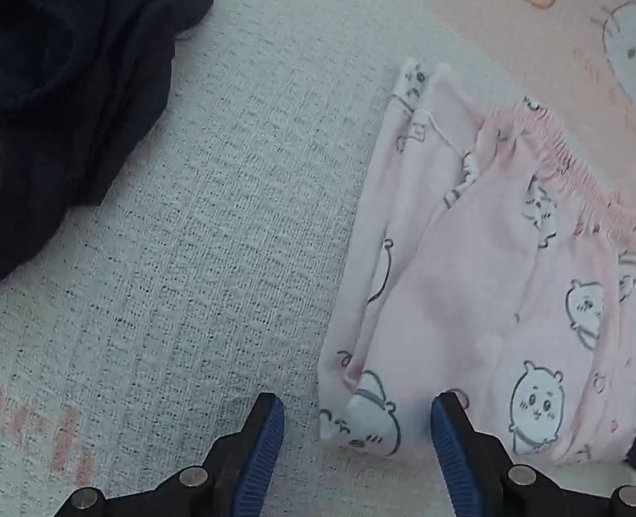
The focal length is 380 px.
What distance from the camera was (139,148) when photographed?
0.392 feet

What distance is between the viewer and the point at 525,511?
0.054 metres

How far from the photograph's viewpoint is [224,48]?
139 millimetres

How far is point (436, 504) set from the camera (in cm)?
13.4

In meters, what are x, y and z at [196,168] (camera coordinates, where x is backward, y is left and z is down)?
(-0.125, 0.041, -0.031)

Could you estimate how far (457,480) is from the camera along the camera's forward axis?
80 millimetres

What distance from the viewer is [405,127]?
0.526 feet

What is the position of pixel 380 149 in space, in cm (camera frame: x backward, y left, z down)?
(-15.5, -2.5, -4.6)

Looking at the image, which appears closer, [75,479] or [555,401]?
[75,479]

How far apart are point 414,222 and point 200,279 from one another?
83mm

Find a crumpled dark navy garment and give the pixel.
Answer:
(8,77)

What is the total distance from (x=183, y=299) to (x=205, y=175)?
42 mm

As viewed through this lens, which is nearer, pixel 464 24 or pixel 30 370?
pixel 30 370

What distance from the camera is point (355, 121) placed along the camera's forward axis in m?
0.155

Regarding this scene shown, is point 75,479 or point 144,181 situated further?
point 144,181

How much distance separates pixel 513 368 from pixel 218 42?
179 mm

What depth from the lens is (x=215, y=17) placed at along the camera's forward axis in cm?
14.1

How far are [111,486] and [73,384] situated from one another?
0.033 metres
